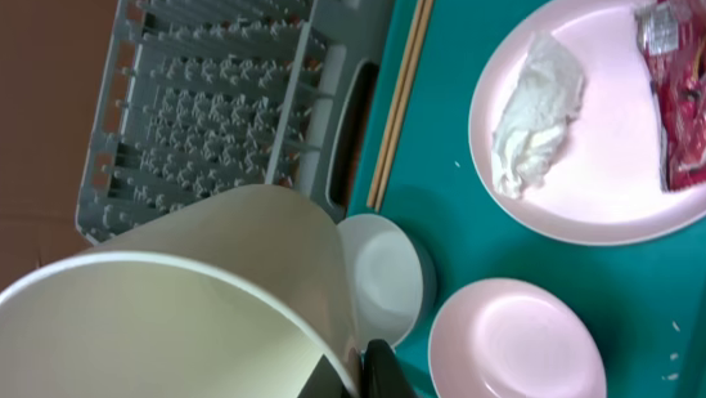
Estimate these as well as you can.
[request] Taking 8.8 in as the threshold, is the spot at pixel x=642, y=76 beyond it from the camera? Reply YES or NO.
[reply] YES
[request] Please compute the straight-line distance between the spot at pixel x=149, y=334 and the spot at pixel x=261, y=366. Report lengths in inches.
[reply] Approx. 1.3 in
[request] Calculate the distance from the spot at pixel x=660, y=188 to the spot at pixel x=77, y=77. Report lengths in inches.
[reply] Approx. 35.4 in
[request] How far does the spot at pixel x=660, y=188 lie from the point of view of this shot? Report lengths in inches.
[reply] Approx. 10.7 in
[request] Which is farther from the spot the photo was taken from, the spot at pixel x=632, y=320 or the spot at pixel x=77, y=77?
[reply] The spot at pixel x=77, y=77
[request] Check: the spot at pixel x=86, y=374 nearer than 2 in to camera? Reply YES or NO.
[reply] NO
